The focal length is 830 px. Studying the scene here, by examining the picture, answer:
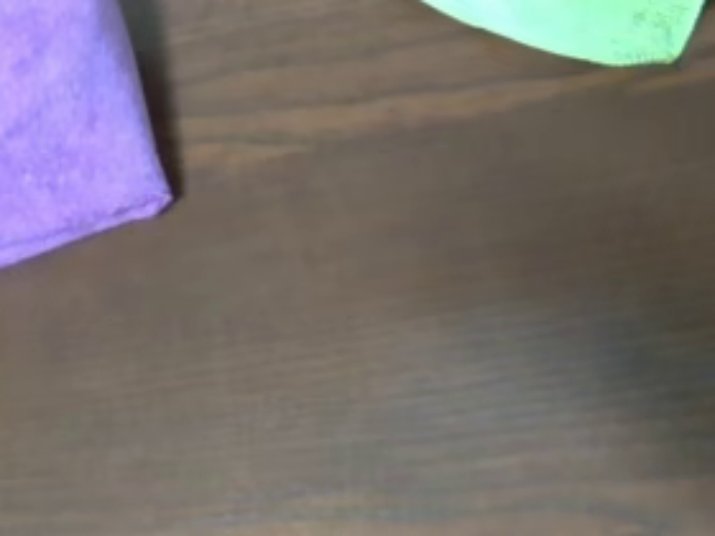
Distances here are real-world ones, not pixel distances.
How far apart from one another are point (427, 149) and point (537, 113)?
0.162 feet

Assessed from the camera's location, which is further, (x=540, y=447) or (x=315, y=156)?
(x=315, y=156)

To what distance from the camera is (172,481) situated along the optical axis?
1.053ft

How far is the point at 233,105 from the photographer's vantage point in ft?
1.286

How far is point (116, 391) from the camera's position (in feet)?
1.126

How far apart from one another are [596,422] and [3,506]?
0.767ft

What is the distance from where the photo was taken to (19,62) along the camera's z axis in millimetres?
382

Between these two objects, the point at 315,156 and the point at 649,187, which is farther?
the point at 315,156

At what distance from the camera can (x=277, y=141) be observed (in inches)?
14.87

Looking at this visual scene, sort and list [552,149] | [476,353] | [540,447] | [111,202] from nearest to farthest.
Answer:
1. [540,447]
2. [476,353]
3. [552,149]
4. [111,202]

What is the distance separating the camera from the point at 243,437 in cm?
32.2

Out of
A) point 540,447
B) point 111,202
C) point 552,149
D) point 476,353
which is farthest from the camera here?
point 111,202

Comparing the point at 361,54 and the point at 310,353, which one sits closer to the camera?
the point at 310,353

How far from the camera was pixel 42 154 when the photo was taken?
37.1 cm

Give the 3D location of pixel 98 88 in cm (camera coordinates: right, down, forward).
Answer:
(-11.6, -8.1, 37.7)

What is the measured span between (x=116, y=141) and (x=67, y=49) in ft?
0.170

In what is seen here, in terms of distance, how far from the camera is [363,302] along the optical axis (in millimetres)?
335

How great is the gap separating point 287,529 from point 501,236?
141 millimetres

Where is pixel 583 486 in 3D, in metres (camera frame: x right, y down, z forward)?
(0.080, 0.077, 0.287)

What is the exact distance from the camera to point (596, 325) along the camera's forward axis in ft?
1.016

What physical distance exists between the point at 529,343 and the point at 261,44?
0.199 metres

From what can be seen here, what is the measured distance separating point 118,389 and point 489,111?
0.196 m

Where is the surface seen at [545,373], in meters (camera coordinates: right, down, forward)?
(0.070, 0.040, 0.306)
